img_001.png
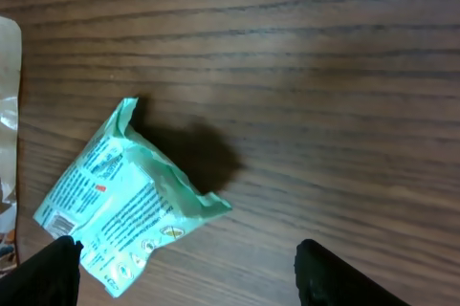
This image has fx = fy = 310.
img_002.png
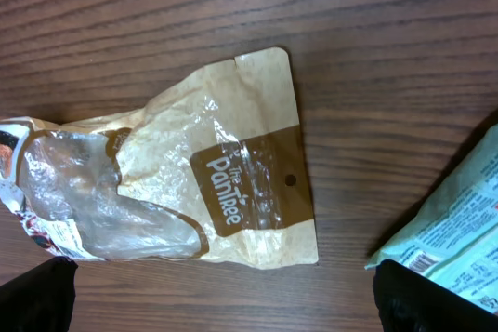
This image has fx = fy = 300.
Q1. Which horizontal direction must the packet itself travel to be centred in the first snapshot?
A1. Right.

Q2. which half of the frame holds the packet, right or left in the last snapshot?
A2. Left.

